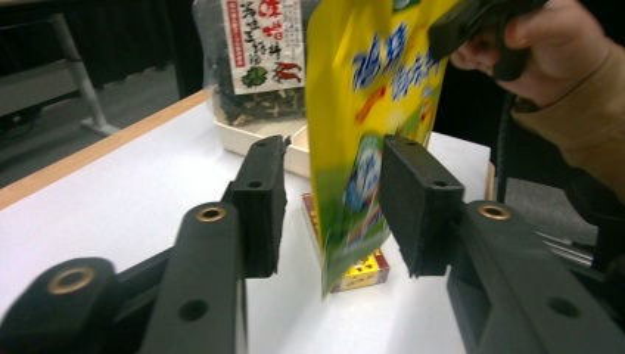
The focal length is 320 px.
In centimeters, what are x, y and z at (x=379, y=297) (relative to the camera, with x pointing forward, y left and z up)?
(30.1, -6.3, -11.3)

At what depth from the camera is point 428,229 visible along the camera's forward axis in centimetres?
8.4

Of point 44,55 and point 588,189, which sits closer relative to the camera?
point 588,189

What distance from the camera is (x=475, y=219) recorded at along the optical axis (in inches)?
2.89

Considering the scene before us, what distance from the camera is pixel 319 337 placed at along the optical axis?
0.27 meters

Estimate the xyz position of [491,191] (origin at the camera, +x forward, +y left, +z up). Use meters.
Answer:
(0.441, -0.248, -0.019)

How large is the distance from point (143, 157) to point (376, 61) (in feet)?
1.40

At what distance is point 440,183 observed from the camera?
0.08 metres

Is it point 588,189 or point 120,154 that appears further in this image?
point 120,154

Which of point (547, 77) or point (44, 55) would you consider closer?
point (547, 77)

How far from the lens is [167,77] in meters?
2.45

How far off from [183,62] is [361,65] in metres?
1.49

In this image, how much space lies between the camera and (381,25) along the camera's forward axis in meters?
0.13

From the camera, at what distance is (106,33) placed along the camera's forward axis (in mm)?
2051

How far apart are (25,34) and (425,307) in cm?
223.0

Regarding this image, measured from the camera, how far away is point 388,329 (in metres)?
0.28

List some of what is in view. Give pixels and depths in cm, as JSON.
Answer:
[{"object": "pouch", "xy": [369, 111], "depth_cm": 15.0}]

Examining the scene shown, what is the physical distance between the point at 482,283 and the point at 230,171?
404 millimetres
